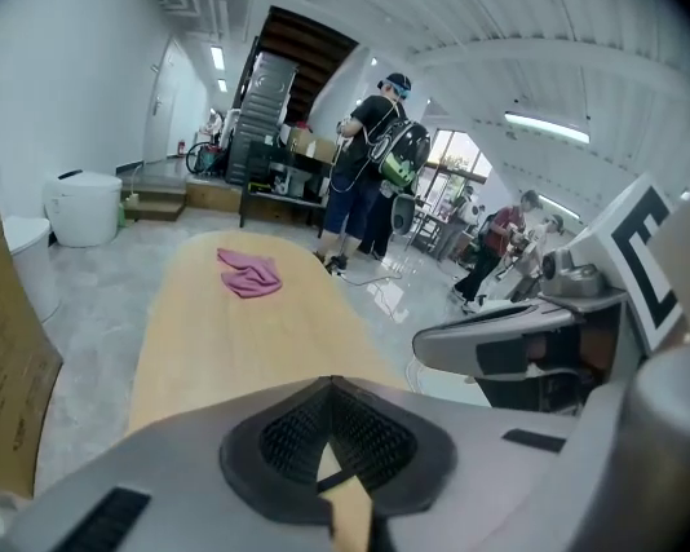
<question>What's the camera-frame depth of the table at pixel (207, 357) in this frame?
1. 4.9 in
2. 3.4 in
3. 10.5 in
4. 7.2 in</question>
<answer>3</answer>
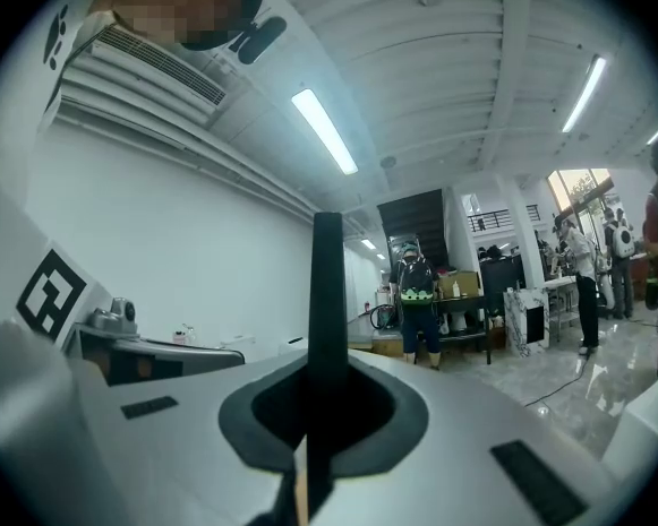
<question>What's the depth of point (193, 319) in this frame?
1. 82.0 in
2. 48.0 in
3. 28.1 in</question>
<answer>2</answer>
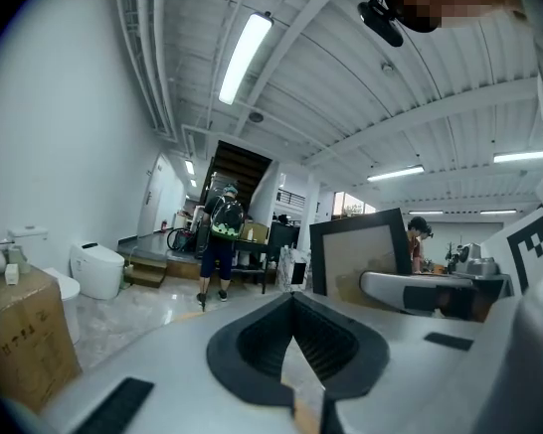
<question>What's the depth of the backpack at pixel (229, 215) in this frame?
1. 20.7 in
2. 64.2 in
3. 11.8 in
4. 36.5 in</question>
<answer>2</answer>
